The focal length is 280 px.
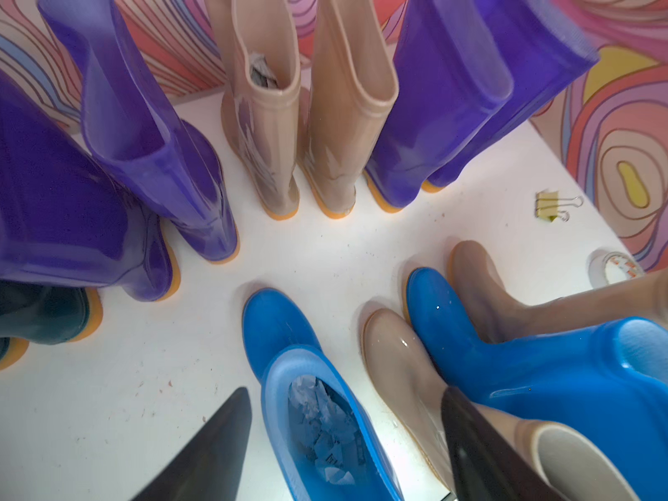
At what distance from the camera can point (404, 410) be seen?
36.2cm

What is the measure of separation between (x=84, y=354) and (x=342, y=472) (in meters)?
0.362

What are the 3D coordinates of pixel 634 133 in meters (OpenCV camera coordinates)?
(0.558, -0.203, 0.492)

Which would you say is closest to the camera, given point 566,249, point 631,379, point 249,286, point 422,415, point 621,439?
point 631,379

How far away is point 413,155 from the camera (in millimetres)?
360

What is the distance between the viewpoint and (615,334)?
175mm

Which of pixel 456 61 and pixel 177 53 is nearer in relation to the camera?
pixel 456 61

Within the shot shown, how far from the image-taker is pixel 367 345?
39.5cm

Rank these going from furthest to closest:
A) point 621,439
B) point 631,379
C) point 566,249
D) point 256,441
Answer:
1. point 566,249
2. point 256,441
3. point 621,439
4. point 631,379

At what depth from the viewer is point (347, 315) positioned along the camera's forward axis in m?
0.431

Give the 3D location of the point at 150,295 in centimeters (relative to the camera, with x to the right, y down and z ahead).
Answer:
(-23.0, 5.3, 36.4)

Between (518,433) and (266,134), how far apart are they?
0.279 m

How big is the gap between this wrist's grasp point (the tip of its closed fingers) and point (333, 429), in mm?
219

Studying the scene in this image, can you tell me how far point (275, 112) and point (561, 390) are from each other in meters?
0.311

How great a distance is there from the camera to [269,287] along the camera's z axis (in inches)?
16.91

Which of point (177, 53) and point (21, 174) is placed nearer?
point (21, 174)

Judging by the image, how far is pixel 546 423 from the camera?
0.158 meters

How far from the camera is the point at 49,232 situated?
18.6 centimetres

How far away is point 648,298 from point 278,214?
1.352ft

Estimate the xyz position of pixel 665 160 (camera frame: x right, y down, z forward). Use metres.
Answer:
(0.587, -0.149, 0.467)

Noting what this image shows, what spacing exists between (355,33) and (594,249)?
0.586 meters

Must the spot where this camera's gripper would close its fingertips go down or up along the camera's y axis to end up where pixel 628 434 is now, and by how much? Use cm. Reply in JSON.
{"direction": "down", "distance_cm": 7.5}

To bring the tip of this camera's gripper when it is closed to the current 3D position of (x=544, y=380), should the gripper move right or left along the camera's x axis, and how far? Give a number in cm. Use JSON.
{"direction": "right", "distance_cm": 17.1}

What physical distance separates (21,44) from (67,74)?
0.167 feet

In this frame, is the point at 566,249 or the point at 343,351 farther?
the point at 566,249

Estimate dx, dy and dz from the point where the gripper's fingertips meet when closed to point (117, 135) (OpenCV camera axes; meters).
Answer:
(-0.142, -0.118, 0.087)

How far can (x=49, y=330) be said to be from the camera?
12.66 inches
